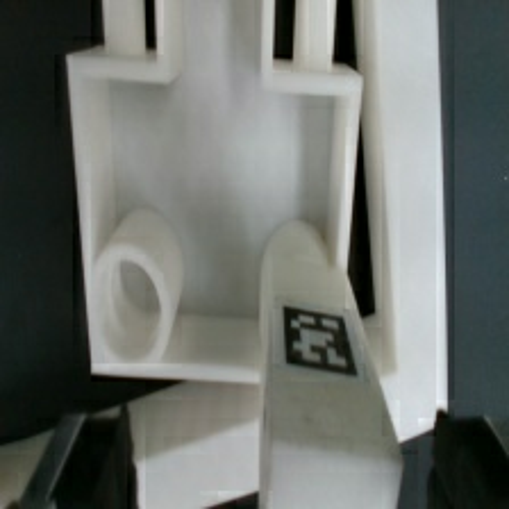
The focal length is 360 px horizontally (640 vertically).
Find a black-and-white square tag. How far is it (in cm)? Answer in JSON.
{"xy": [314, 339], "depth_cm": 10.9}
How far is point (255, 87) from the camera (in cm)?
15.3
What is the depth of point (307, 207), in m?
0.163
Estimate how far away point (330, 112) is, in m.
0.154
